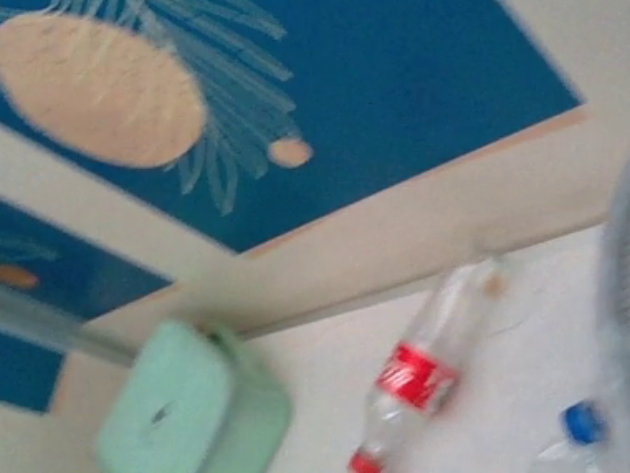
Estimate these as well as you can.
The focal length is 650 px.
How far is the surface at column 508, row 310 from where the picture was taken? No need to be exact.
594 millimeters.

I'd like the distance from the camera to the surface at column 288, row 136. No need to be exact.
554 millimeters.

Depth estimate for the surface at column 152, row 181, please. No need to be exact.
641 millimeters.

